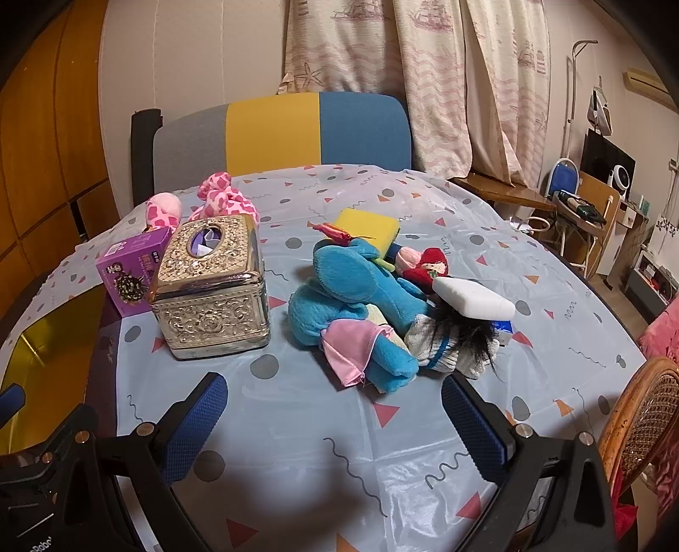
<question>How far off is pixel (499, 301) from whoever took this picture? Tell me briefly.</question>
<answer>Around 20.1 centimeters.</answer>
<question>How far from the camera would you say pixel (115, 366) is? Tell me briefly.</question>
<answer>It's roughly 24.1 centimeters from the lens.</answer>
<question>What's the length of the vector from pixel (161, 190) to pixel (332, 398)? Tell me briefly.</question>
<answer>Roughly 115.3 centimeters in a straight line.</answer>
